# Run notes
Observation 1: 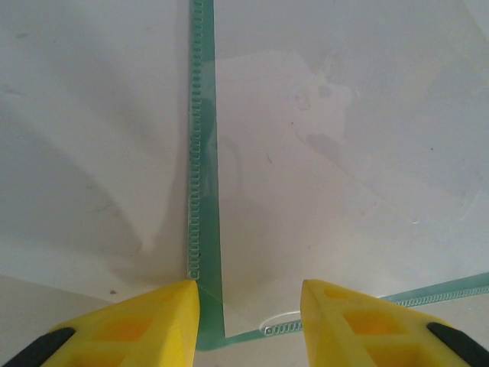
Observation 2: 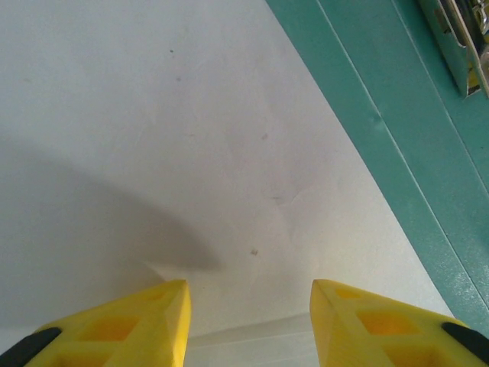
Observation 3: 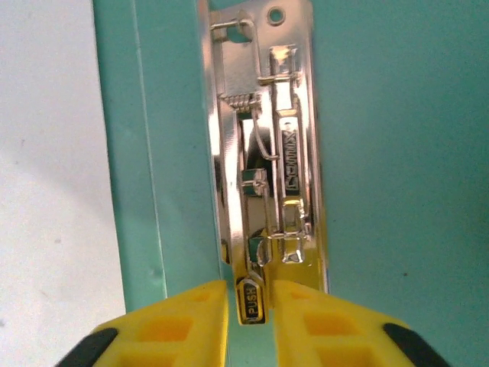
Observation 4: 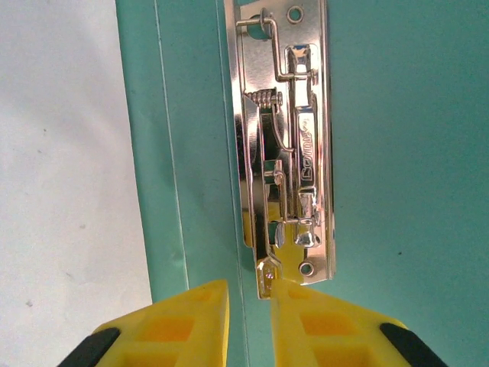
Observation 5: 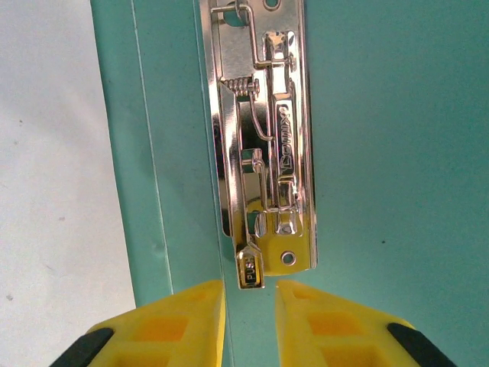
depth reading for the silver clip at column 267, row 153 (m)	0.104
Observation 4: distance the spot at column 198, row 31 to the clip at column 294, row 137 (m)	0.047
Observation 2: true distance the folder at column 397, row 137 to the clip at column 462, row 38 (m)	0.037
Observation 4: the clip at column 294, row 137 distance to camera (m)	0.097
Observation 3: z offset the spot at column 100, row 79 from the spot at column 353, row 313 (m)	0.029
